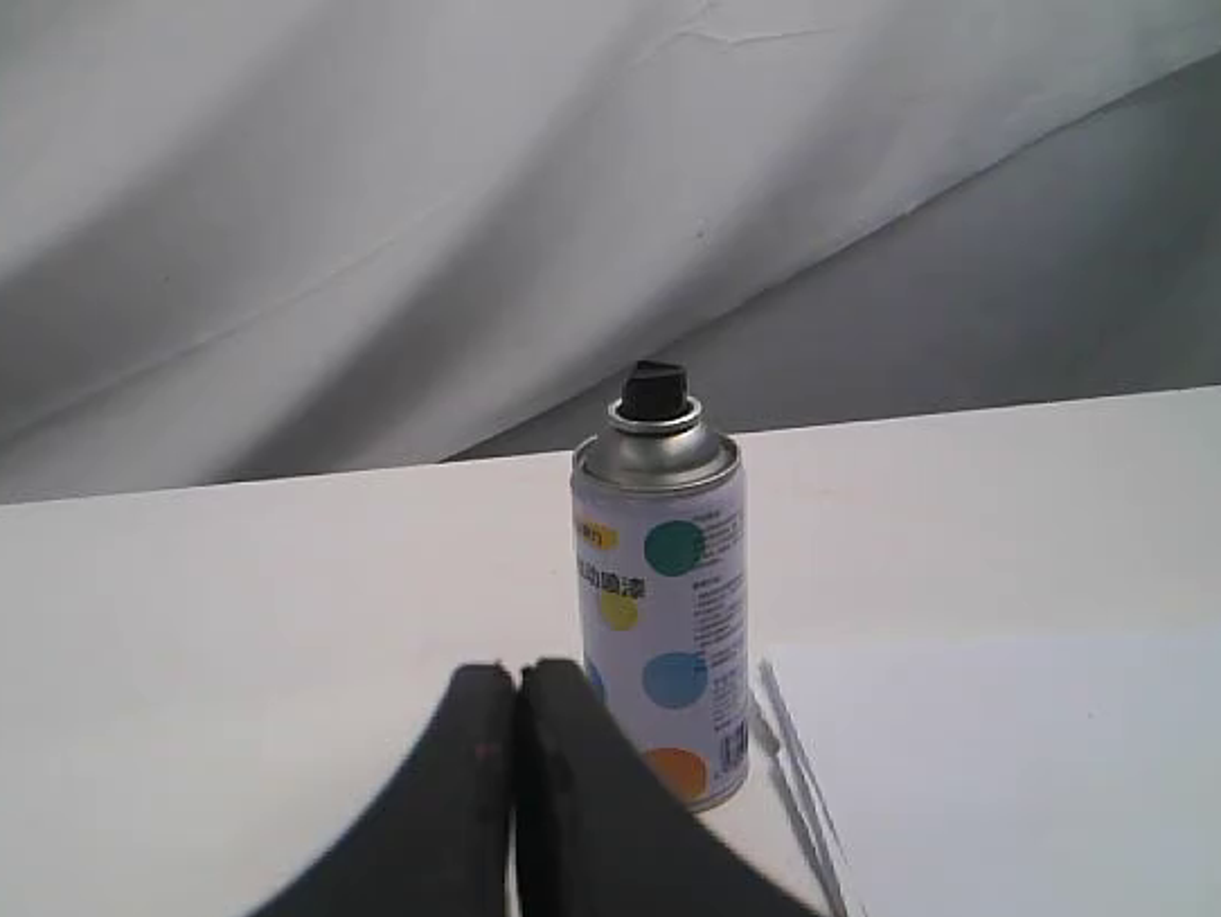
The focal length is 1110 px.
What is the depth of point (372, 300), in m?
0.90
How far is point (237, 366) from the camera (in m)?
0.91
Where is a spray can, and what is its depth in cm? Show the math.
Pixel: (658, 485)
Edge pixels: (579, 588), (744, 585)
Apparent span = sqrt((744 - 579)**2 + (588 - 585)**2) = 165 px
Physical span ~ 5.6 cm
Depth = focal length * physical span / apparent span = 1110 * 5.6 / 165 = 37.7 cm
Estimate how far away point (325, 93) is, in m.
0.83
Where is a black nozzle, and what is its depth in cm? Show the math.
Pixel: (654, 393)
Edge pixels: (622, 390), (685, 390)
Apparent span = 685 - 622 = 63 px
Physical span ~ 2.0 cm
Depth = focal length * physical span / apparent span = 1110 * 2.0 / 63 = 35.2 cm
